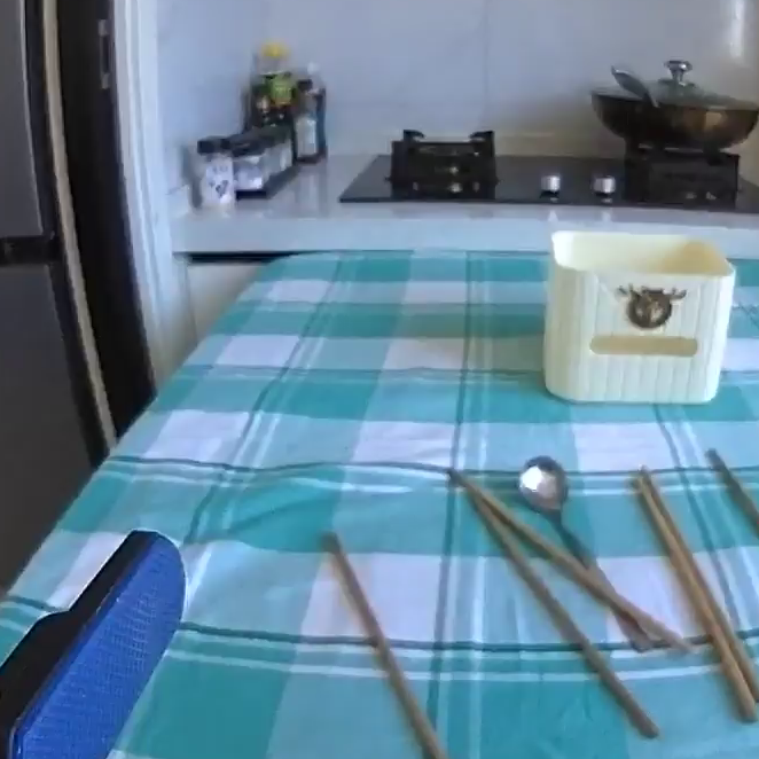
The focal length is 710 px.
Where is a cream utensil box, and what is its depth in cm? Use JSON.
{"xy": [638, 311], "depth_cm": 58.2}
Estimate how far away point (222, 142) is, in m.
1.002
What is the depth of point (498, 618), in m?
0.387
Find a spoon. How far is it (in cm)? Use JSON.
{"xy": [541, 482], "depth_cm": 48.4}
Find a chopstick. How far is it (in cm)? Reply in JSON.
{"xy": [338, 554], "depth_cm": 43.4}
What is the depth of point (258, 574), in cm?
41.0
